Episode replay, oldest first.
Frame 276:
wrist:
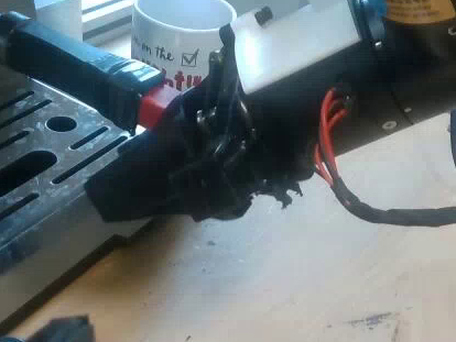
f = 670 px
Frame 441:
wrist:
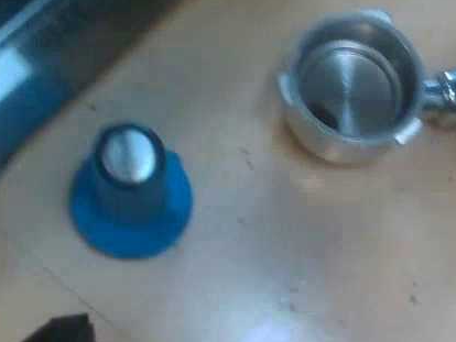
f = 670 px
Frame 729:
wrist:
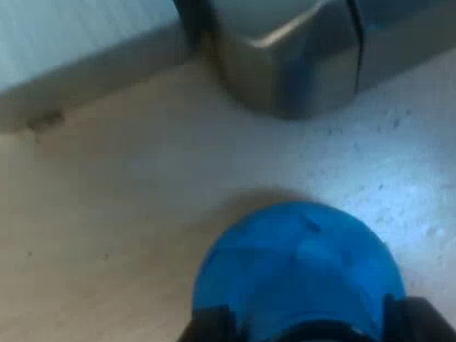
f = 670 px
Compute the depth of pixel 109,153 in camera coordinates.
Close to 17cm.
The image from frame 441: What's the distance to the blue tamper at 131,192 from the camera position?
About 23cm from the camera.
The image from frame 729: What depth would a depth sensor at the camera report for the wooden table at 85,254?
The camera is 17cm from the wooden table at 85,254.
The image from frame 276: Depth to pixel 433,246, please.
Estimated at 49cm.
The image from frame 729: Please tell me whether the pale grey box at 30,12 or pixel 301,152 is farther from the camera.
Farther: pixel 301,152
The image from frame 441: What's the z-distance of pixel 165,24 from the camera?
I'd say 32cm.
